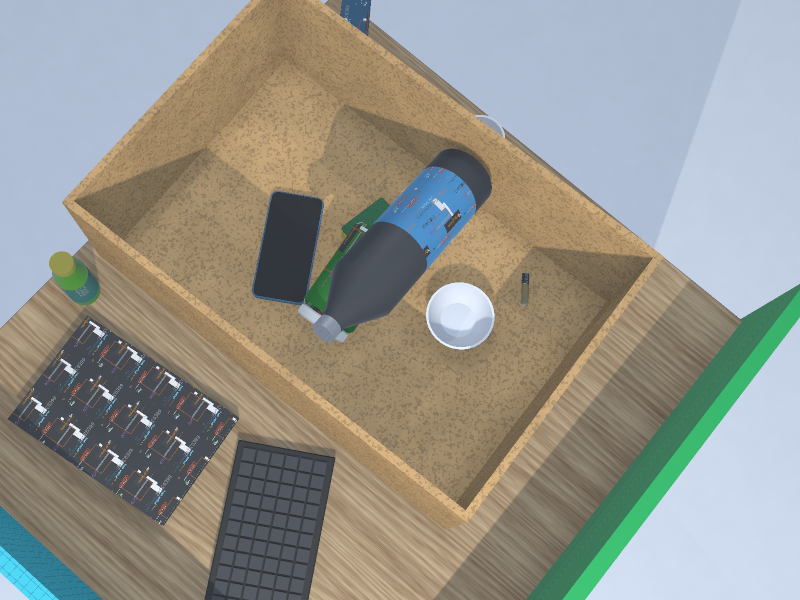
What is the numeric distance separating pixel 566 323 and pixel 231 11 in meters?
1.460

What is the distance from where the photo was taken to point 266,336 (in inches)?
56.62

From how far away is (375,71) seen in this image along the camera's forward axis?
136.7 centimetres

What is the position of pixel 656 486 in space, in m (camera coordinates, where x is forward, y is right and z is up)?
(1.232, 0.300, -0.218)

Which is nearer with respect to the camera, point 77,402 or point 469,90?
point 77,402

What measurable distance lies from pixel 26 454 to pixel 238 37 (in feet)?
1.992

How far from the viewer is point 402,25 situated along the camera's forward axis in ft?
8.481

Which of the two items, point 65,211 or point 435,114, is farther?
point 65,211

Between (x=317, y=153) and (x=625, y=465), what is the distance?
2.008 feet

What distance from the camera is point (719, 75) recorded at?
2.614m

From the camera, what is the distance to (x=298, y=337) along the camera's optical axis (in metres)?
1.441

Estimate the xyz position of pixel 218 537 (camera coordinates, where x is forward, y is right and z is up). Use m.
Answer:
(1.359, -0.234, -0.306)

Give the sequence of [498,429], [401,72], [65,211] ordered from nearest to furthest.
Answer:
[401,72]
[498,429]
[65,211]

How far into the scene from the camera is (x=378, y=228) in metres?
1.283

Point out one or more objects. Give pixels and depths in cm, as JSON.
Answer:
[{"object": "book", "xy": [124, 420], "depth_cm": 138.3}, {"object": "phone", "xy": [288, 248], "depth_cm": 146.2}]

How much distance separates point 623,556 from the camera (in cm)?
230.8

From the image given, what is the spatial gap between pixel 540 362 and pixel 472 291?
136mm

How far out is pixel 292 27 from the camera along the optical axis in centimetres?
142.8
